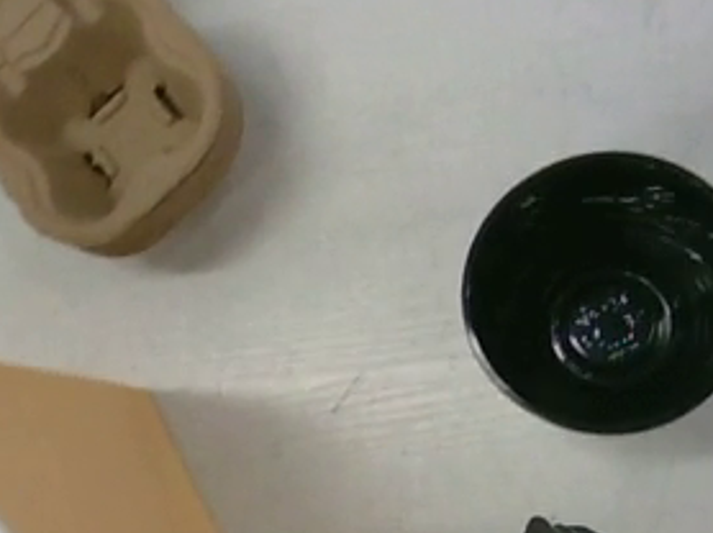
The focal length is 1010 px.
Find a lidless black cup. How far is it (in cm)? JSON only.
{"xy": [614, 270], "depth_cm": 36.3}
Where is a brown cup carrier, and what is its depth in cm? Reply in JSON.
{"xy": [106, 108], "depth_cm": 48.2}
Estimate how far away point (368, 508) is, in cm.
45.4
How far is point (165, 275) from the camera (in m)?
0.498
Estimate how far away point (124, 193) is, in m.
0.474
